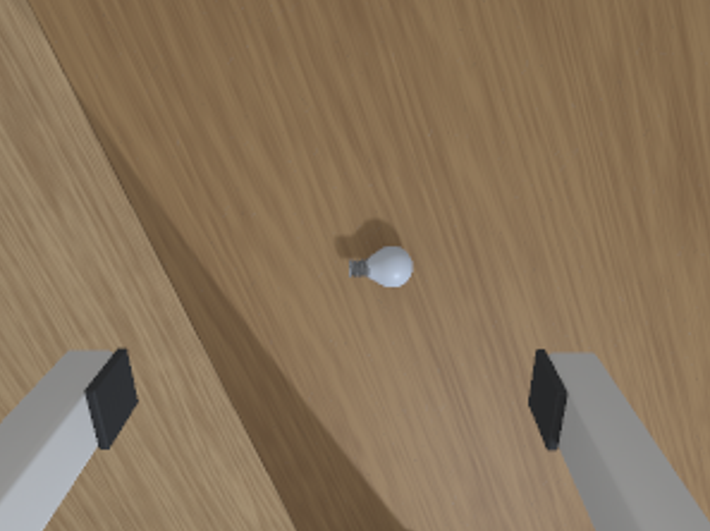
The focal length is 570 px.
1. From the wrist cam's point of view, where is pixel (194, 63) relative to the gripper's aim, horizontally and vertically? No need to be exact.
4 inches to the left / 2 inches up
2. Estimate how far pixel (223, 362) sits to the left or right of the gripper tips. No need to be exact.
4 inches to the left
3. How far is the bulb near (383, 266) from the end of the gripper fingers? No need to be exact.
11 inches
4. fingertips to pixel (194, 63), forward component along the approach axis only? No need to be exact.
12 inches
